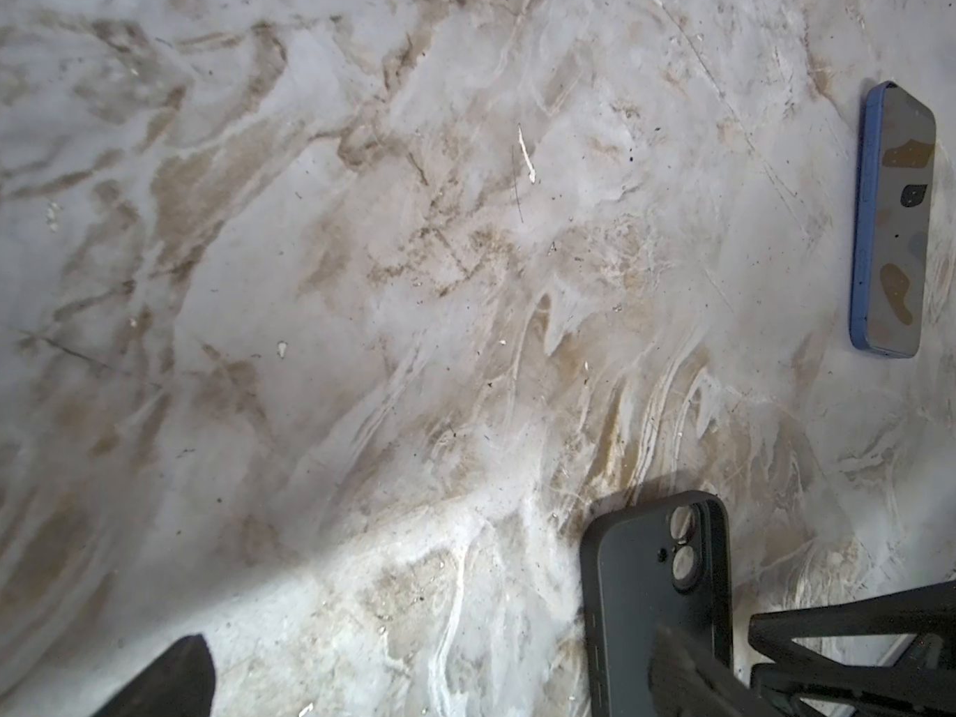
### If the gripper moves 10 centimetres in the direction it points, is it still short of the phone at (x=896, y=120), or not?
Yes.

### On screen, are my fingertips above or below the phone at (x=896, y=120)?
The fingertips appear below the phone at (x=896, y=120) in the photo.

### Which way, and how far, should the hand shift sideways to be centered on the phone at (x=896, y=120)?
My estimate is 275 millimetres to the right.

